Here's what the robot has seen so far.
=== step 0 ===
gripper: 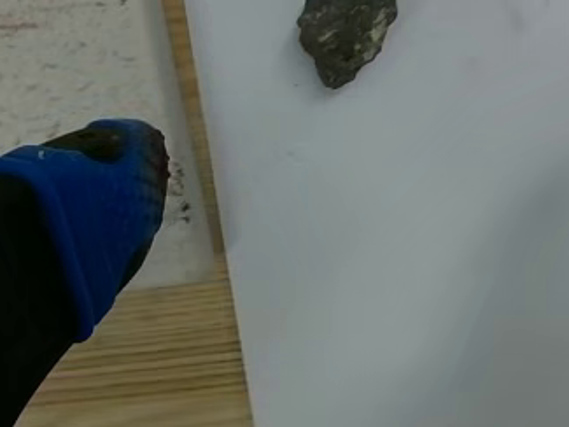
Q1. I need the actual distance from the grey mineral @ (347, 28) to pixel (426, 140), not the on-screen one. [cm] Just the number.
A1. 4.1

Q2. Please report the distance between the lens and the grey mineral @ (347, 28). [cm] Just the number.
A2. 14.4

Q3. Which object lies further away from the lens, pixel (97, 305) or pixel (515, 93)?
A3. pixel (515, 93)

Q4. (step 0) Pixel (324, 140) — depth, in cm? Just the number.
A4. 17.4

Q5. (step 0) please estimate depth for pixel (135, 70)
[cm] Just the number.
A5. 15.9

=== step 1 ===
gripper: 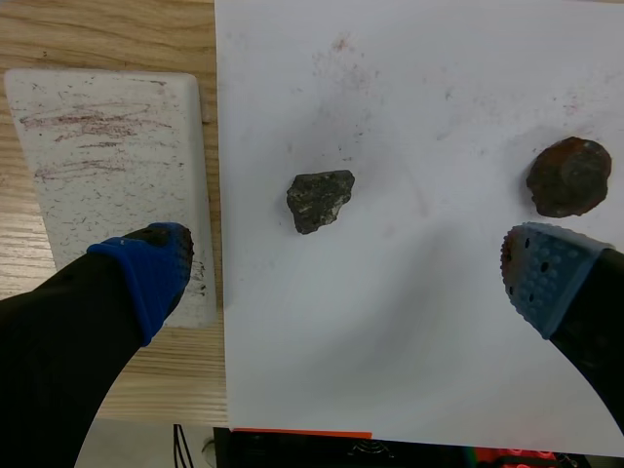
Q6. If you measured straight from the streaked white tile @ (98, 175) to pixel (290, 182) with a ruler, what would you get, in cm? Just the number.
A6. 6.8

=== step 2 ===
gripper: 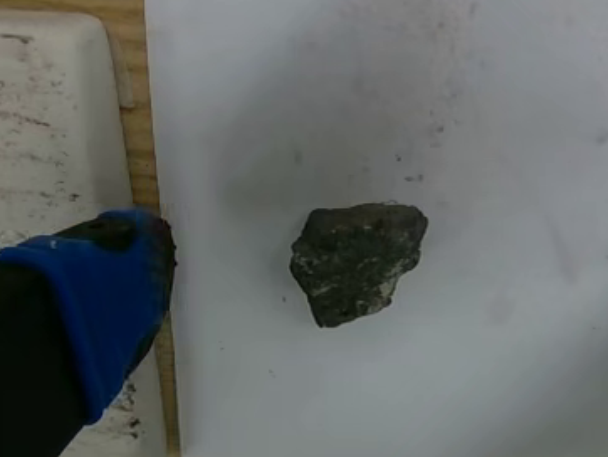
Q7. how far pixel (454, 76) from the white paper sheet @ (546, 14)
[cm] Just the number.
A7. 1.8

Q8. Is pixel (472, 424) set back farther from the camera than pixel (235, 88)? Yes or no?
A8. yes

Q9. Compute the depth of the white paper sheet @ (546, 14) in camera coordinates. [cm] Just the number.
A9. 10.4

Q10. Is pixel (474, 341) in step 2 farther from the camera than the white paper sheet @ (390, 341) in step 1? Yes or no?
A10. no

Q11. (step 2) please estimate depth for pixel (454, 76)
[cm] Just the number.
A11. 11.0

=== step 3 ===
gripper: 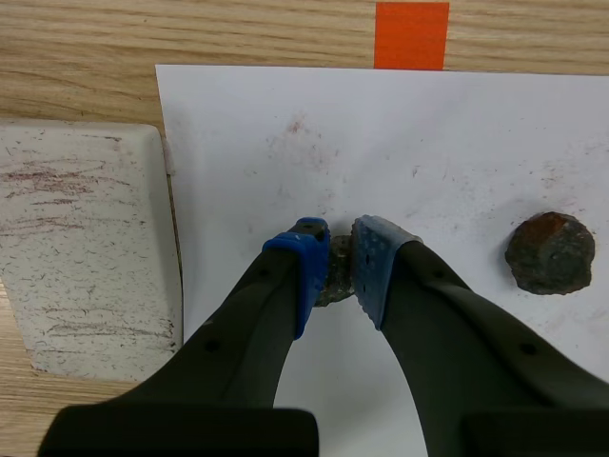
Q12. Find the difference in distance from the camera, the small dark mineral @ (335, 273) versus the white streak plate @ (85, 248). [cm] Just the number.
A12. 3.3

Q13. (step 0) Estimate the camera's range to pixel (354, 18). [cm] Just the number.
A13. 14.4

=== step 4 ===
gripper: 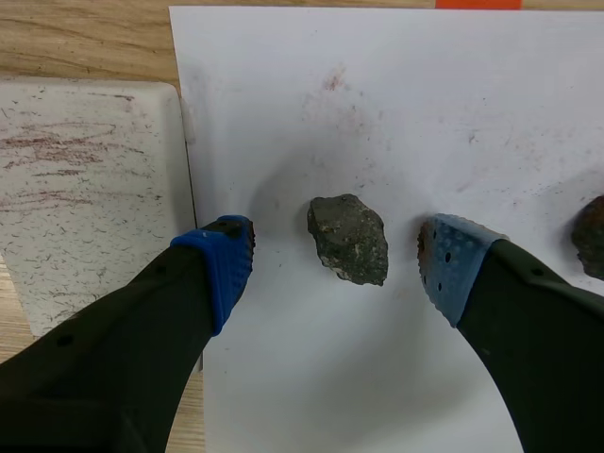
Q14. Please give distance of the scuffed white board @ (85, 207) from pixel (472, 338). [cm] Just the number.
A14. 11.5

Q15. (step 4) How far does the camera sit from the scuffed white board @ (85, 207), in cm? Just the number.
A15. 10.5

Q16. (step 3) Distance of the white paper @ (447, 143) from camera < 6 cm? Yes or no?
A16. no

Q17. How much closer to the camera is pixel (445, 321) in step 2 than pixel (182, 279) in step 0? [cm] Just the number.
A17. 4.8

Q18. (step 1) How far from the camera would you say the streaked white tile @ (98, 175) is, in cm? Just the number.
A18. 13.4

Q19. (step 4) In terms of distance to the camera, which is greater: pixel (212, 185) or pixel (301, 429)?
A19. pixel (301, 429)

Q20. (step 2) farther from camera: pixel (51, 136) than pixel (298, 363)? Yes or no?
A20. no

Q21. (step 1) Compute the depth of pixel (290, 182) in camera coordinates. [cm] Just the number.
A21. 14.6

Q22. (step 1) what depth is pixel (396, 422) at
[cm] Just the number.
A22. 20.0

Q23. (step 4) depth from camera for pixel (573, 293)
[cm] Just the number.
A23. 7.4

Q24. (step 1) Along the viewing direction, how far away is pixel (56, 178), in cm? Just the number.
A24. 13.5

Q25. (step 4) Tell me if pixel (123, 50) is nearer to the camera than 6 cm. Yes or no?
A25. no

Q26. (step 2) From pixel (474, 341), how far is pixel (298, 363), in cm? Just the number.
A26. 3.7

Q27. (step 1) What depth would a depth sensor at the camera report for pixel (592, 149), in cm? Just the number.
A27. 12.4

